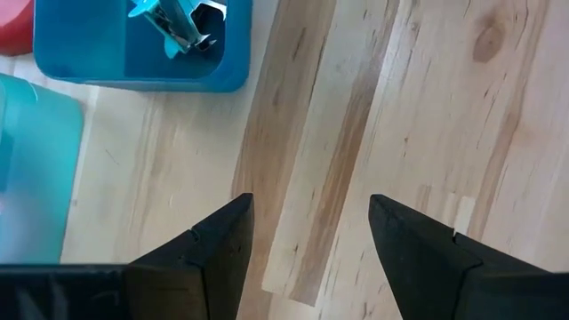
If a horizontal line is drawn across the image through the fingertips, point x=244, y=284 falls below it.
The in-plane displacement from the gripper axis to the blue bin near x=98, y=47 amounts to 15.4 centimeters to the left and 6.4 centimeters up.
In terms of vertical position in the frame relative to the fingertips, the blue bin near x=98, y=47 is further up.
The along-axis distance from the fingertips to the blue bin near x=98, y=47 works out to 13.7 centimeters.
